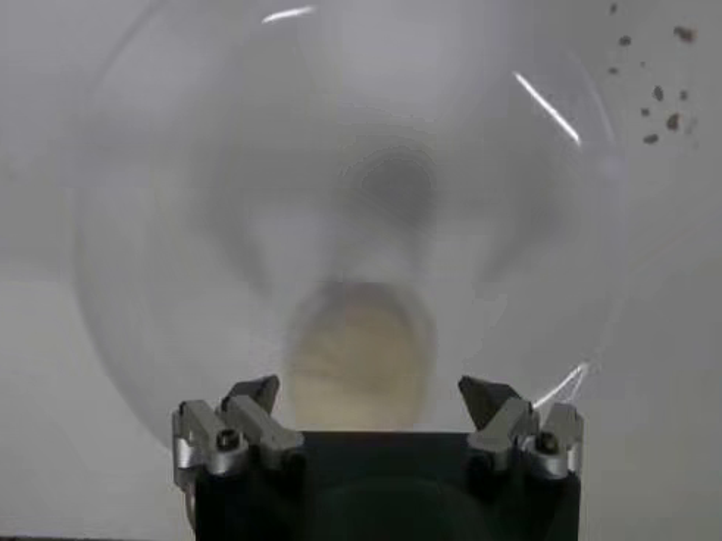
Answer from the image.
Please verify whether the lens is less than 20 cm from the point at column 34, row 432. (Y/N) N
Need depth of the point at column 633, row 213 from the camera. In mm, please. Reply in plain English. In this image, the depth of the point at column 633, row 213 is roughly 324 mm.
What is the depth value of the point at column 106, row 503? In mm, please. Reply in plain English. The estimated depth of the point at column 106, row 503 from the camera is 282 mm.
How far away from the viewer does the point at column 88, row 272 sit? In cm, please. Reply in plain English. From the viewpoint of this photo, the point at column 88, row 272 is 26.7 cm away.
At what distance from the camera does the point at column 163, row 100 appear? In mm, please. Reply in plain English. The camera sees the point at column 163, row 100 at a depth of 268 mm.
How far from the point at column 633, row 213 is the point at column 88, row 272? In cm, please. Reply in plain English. The segment joining the point at column 88, row 272 and the point at column 633, row 213 has a length of 33.7 cm.
